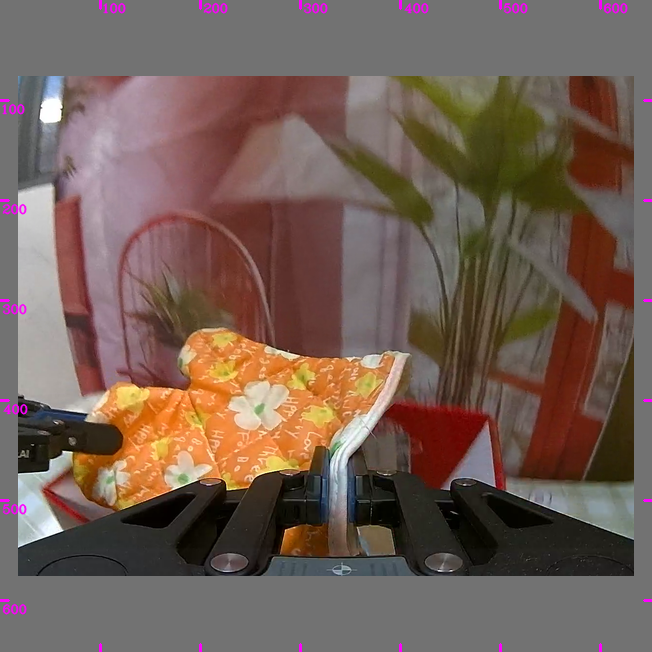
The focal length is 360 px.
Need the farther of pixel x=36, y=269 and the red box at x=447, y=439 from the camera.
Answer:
Pixel x=36, y=269
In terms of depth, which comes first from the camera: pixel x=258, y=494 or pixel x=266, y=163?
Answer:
Pixel x=258, y=494
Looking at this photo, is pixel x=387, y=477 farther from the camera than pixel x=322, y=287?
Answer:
No
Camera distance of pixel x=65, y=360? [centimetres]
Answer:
96.3 centimetres
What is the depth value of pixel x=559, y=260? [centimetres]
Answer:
36.3 centimetres
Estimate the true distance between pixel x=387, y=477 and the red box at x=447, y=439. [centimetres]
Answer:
24.8 centimetres
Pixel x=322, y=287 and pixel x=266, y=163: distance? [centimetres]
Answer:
20.4 centimetres
